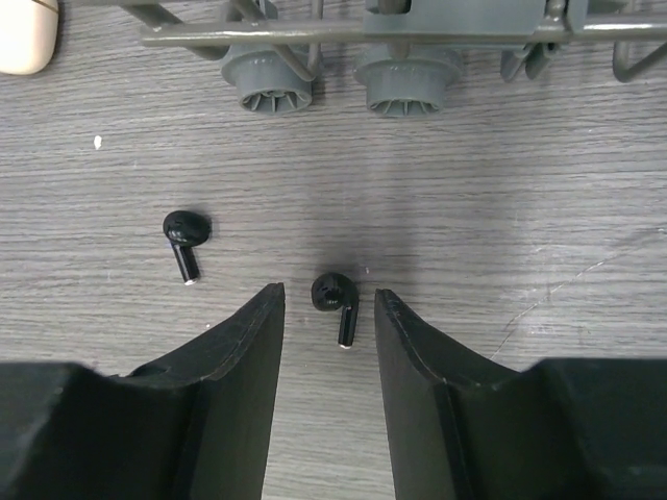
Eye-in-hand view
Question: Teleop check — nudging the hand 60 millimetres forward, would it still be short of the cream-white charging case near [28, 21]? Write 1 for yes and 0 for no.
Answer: 1

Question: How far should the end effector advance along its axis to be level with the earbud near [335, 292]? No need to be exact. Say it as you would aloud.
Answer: Six millimetres.

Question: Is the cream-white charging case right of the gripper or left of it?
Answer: Left.

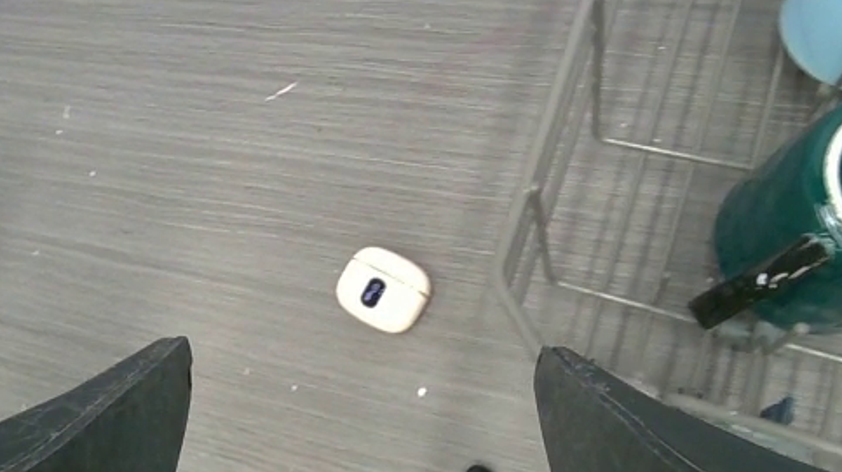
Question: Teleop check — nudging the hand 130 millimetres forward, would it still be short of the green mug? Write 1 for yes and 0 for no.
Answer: 0

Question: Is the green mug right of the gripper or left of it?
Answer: Right.

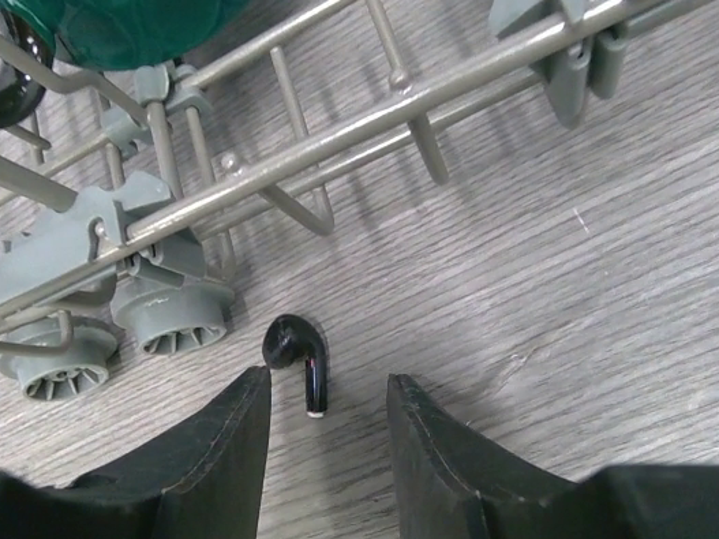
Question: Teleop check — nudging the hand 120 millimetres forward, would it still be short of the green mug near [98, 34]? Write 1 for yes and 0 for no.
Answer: 0

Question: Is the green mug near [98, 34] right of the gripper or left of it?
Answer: Left.

